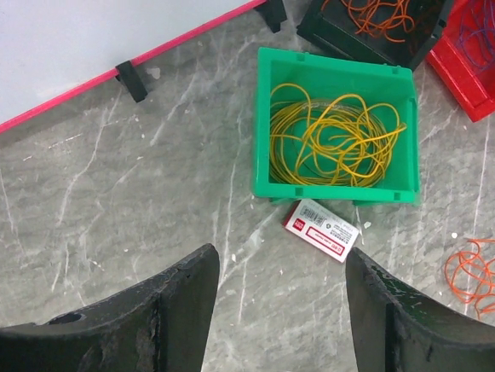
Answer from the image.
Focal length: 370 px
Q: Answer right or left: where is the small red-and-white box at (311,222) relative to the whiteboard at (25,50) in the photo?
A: Right.
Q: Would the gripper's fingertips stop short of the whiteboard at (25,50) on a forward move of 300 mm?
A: No.
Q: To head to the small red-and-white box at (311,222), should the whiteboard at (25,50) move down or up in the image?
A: Down.
